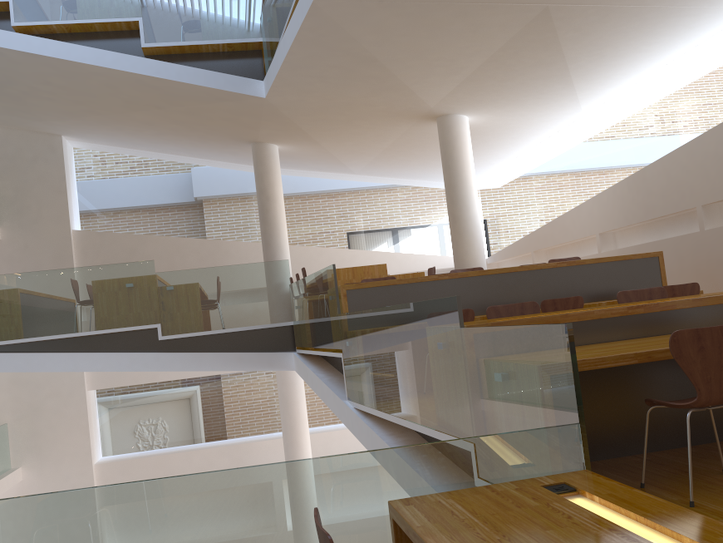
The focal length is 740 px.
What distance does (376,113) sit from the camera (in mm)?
9884

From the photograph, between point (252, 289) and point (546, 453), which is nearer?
point (546, 453)

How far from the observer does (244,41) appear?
926cm

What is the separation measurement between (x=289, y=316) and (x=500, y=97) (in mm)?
3750

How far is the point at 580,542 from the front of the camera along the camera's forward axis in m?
1.94

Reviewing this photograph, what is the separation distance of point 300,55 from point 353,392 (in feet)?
11.5

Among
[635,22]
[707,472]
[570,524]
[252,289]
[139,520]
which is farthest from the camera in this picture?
[252,289]

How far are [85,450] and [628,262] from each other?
9677 mm

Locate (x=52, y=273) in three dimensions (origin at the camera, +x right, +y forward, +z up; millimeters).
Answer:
(-3626, 8628, -30)

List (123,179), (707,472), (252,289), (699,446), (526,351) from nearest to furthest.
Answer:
(526,351) < (707,472) < (699,446) < (252,289) < (123,179)

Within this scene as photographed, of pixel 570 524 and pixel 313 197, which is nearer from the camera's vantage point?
pixel 570 524

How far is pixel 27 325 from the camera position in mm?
8530

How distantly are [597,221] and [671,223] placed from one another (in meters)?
1.32

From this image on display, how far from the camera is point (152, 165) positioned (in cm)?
1354

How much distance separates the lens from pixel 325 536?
6.46 feet

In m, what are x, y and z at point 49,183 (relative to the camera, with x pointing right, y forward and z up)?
(-5.46, 12.86, 1.54)

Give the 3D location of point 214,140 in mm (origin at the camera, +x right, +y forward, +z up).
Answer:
(-2386, 11986, 2134)

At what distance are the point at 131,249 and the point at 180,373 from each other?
2.39 meters

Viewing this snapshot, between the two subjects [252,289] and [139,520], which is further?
[252,289]

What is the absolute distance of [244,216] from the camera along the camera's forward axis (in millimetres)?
13759

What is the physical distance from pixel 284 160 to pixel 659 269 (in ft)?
24.8

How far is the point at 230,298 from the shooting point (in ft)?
29.4

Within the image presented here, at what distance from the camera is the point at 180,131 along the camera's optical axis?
459 inches
